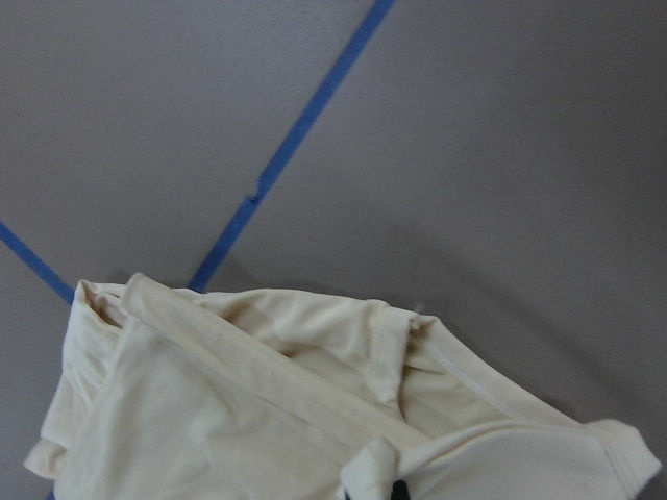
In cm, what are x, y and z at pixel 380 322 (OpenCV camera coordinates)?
(2.4, 3.9, 25.4)

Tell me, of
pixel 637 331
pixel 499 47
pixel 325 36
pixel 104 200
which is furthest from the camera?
pixel 104 200

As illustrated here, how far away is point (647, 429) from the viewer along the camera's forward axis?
0.741 ft

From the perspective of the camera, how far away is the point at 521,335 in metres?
0.241

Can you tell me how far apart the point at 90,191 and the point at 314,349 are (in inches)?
7.24

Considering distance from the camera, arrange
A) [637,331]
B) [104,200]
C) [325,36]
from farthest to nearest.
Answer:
[104,200] → [325,36] → [637,331]

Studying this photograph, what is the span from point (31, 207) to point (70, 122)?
0.214 ft

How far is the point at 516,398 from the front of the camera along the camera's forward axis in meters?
0.238

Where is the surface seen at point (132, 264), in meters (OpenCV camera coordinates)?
(-0.128, 0.010, 0.306)

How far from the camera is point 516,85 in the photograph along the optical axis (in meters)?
0.247

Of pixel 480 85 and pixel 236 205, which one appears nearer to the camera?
pixel 480 85

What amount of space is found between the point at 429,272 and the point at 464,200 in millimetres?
42

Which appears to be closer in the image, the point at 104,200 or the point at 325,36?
the point at 325,36

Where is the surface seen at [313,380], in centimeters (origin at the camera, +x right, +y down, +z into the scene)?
(-1.1, 7.0, 25.6)

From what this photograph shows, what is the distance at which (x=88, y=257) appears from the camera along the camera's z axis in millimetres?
316

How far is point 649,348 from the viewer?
0.745 ft

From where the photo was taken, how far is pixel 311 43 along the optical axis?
278mm

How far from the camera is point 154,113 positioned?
1.000 feet

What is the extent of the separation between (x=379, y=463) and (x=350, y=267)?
0.117 metres

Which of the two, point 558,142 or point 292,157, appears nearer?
point 558,142

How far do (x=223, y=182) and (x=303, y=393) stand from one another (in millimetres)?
132

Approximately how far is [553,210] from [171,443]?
246 mm

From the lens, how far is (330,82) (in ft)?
0.899
